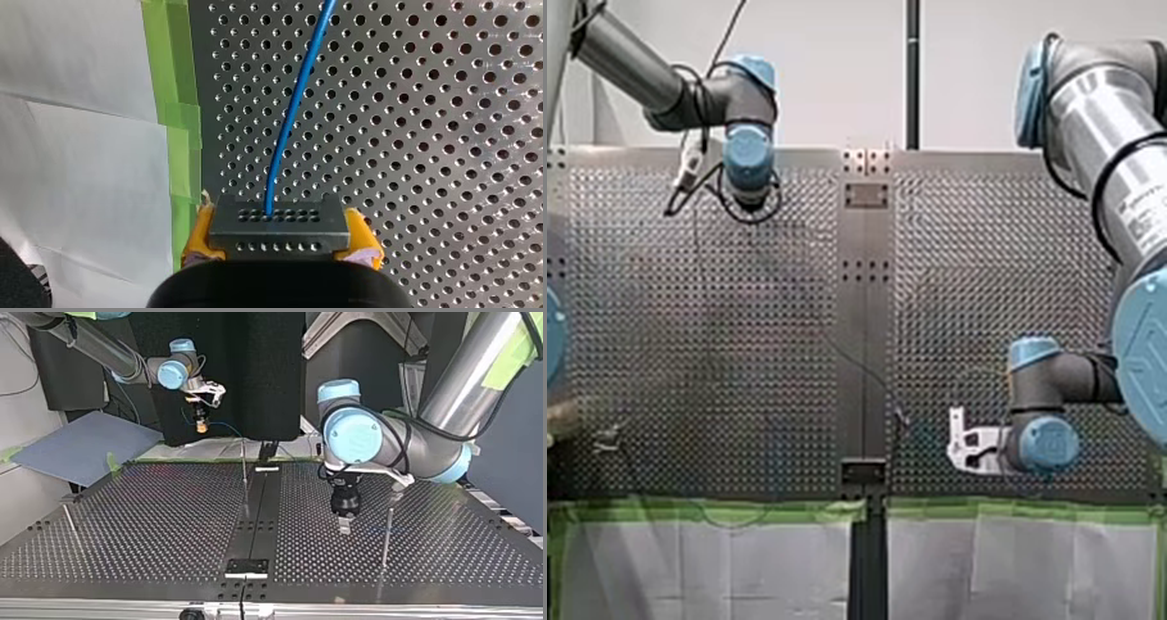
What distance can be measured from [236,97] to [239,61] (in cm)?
3.4

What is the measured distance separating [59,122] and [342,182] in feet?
1.12

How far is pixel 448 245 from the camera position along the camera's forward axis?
0.35m

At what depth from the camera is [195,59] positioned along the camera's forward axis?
37.0cm

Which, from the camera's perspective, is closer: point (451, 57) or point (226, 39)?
point (451, 57)

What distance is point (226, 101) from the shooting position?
375mm

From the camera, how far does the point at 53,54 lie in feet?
1.41

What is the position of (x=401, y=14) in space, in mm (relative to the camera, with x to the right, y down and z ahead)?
(99, -115, 298)

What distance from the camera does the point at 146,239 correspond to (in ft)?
1.60

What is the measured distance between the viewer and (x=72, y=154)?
1.573ft

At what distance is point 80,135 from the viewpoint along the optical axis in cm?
46.0

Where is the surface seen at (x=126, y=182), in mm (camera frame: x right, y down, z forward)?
(-177, 22, 466)

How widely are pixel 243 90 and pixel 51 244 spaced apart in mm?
428

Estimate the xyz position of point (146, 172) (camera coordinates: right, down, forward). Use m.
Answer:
(-0.146, 0.009, 0.446)

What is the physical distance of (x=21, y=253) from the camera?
62.6 centimetres

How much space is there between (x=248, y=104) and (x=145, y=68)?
0.12 metres

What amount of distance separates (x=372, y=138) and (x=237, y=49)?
0.482 ft

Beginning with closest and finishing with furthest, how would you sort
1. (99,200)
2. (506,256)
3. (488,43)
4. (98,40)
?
(488,43), (506,256), (98,40), (99,200)

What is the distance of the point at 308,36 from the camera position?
327 millimetres

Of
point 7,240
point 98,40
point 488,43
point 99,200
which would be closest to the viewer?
point 488,43

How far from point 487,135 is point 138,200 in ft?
1.23

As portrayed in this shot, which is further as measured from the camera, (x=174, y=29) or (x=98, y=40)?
(x=98, y=40)

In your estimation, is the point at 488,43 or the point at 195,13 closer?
the point at 488,43
